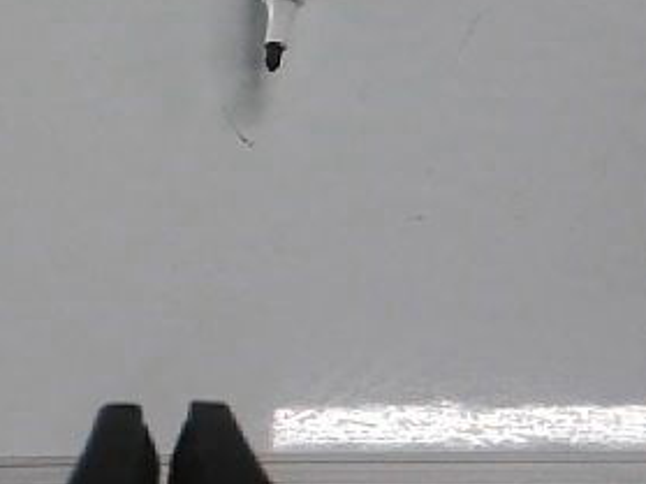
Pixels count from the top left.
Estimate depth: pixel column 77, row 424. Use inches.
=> 12.4
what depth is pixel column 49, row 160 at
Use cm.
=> 33.2
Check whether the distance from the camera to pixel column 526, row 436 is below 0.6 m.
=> Yes
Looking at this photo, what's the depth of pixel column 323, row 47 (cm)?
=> 35.0
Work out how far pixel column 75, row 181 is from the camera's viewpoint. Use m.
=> 0.331
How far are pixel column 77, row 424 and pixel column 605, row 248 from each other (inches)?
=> 6.3
